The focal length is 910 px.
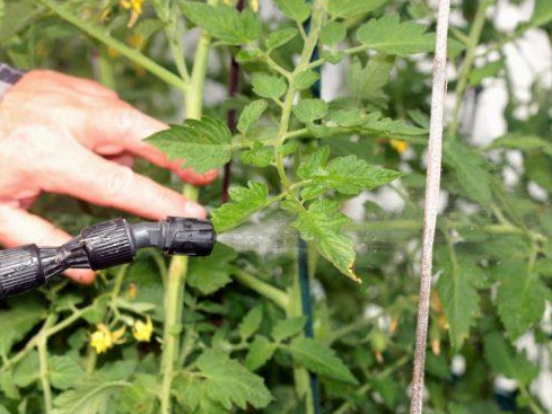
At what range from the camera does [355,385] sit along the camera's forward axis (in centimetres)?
91

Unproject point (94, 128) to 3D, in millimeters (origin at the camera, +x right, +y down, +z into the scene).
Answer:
(-146, -63, 727)

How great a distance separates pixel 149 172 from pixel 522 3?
2.28 ft

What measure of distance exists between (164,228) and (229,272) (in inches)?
7.3

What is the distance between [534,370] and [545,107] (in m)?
0.37

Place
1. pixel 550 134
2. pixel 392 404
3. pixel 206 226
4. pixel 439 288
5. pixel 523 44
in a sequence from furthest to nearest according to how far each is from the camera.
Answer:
pixel 523 44
pixel 550 134
pixel 392 404
pixel 439 288
pixel 206 226

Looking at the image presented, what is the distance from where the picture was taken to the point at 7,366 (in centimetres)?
77

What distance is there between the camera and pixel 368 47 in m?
0.66

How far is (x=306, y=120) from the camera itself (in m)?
0.62

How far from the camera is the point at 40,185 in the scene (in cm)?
74

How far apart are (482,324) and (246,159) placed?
442 mm

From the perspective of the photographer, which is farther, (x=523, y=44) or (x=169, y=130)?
(x=523, y=44)

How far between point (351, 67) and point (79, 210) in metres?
0.34

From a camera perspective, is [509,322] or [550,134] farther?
[550,134]

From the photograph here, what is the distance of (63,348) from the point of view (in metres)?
0.92

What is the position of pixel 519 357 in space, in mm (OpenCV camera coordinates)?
(248, 153, 926)

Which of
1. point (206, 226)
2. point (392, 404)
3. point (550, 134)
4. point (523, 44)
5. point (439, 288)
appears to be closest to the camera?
point (206, 226)

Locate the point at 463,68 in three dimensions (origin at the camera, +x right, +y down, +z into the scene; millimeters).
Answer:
(182, -135, 886)

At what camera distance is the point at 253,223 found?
82 centimetres

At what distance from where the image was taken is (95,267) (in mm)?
575

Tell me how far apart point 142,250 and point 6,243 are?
114 millimetres

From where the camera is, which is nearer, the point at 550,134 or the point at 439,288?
the point at 439,288

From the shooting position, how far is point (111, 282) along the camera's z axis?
0.78 metres
